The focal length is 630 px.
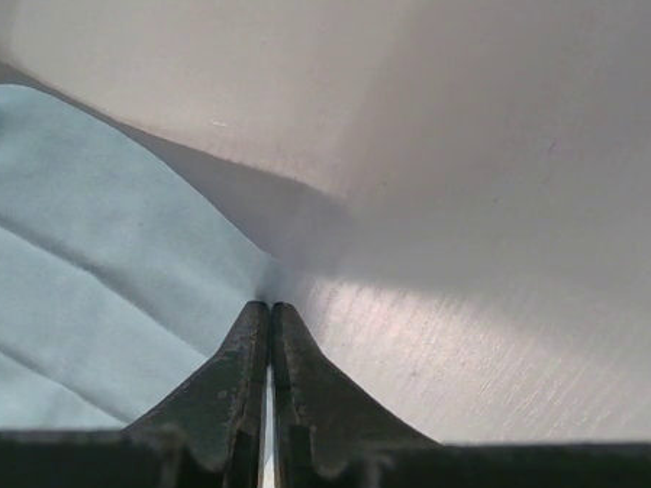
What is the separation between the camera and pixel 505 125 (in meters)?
0.14

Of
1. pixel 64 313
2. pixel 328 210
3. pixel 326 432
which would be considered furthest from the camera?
pixel 64 313

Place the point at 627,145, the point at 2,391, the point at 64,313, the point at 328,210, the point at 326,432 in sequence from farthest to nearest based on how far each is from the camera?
the point at 2,391
the point at 64,313
the point at 328,210
the point at 627,145
the point at 326,432

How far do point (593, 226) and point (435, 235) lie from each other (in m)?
0.03

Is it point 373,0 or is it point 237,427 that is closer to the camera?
point 237,427

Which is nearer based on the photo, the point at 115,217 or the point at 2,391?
the point at 115,217

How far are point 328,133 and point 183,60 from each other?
0.131 ft

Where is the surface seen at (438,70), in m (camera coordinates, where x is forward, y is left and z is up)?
(0.136, -0.024, 0.037)

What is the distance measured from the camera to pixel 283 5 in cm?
13.9

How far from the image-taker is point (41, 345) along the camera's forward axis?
0.20 metres

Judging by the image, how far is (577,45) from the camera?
12.8 centimetres

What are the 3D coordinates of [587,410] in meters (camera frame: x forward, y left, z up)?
(0.158, -0.064, -0.041)

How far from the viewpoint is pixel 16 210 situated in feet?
0.59

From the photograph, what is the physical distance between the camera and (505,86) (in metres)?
0.13

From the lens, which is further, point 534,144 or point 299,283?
point 299,283

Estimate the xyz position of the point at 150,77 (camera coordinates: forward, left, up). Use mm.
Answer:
(153, 44, 42)

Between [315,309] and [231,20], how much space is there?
0.07m

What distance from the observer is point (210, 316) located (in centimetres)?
17.6

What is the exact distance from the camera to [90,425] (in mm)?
204

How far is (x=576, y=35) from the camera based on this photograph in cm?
12.8

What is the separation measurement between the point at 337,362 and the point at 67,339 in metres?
0.09

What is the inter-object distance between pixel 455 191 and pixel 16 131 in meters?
0.12

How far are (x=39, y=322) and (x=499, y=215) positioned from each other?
144 mm
